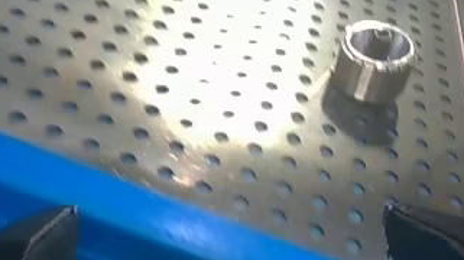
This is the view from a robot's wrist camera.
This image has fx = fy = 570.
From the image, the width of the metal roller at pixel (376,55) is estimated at 3.6 centimetres.
